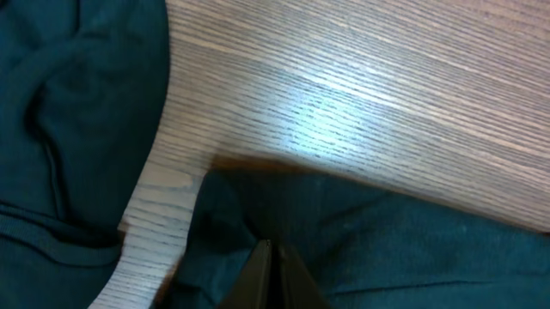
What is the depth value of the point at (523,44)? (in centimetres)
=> Roughly 20.6 centimetres.
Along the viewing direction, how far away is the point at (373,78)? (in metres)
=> Roughly 0.200 metres.
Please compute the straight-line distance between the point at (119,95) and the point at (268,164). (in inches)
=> Roughly 4.2 inches.
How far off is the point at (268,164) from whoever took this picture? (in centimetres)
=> Roughly 20.3 centimetres.
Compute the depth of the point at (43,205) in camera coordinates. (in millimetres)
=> Roughly 173 millimetres.
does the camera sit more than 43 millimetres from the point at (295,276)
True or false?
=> True.
